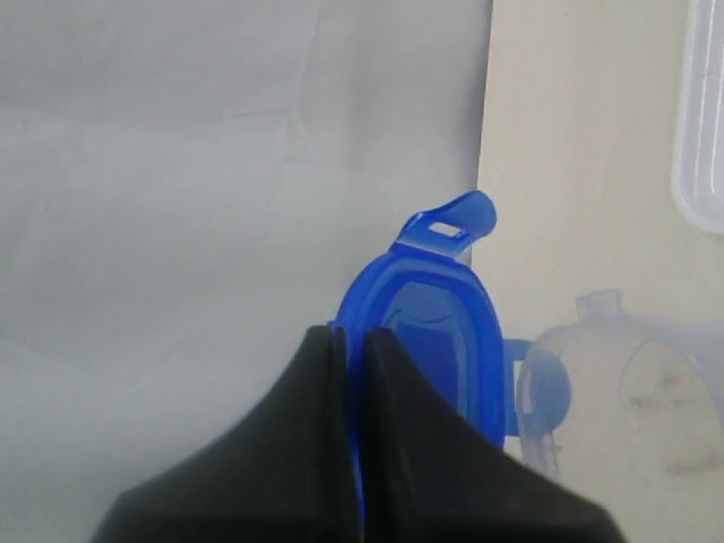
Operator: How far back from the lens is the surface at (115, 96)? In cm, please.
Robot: 42.0 centimetres
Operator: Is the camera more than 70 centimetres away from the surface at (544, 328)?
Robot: no
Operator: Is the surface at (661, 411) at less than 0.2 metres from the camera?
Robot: no
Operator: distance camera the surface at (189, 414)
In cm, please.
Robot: 46.2 centimetres
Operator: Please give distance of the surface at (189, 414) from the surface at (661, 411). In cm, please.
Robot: 34.6 centimetres
